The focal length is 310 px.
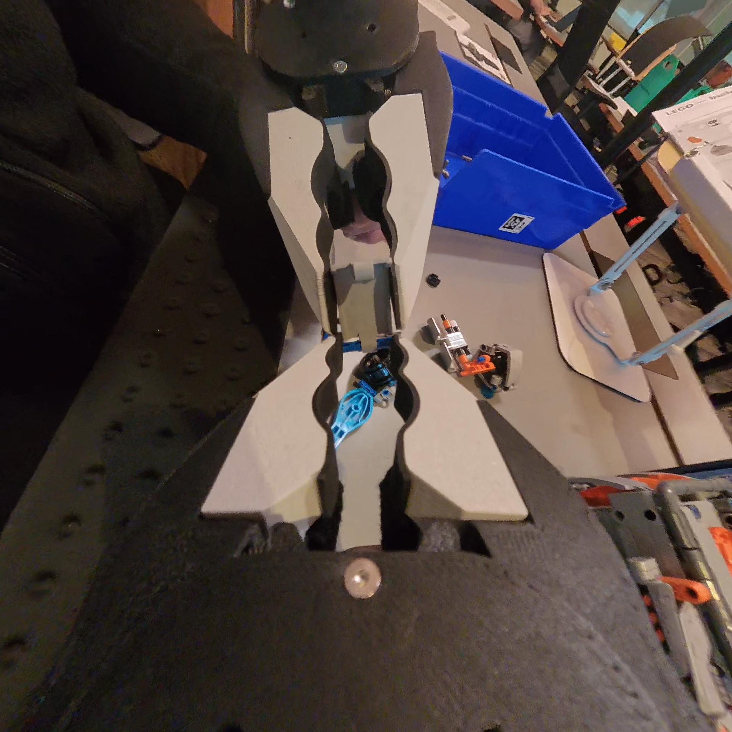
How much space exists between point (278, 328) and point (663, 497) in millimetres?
252

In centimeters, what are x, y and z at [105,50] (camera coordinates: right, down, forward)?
(-19.3, -23.3, 22.7)

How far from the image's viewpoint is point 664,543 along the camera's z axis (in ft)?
0.530

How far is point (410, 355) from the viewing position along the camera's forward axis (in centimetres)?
11.5

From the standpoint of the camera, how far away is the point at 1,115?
13.2cm

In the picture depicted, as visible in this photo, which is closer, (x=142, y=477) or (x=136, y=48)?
(x=142, y=477)

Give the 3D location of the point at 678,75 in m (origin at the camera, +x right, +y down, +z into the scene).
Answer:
(0.772, -0.718, 0.759)

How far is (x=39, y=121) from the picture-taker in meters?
0.146

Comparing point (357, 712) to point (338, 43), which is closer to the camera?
point (357, 712)

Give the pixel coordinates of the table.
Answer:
(515, 416)

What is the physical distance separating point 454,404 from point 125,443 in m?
0.168

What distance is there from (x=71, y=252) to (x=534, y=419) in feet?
1.256

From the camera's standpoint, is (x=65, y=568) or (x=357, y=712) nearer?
(x=357, y=712)

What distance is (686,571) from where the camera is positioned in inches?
6.09

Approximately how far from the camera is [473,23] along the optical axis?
113.1 cm

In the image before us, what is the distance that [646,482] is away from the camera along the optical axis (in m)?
0.193

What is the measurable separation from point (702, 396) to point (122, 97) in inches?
32.90

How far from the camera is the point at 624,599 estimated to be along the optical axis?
0.051 m

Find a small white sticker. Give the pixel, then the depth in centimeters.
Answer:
(516, 223), 42.7 centimeters
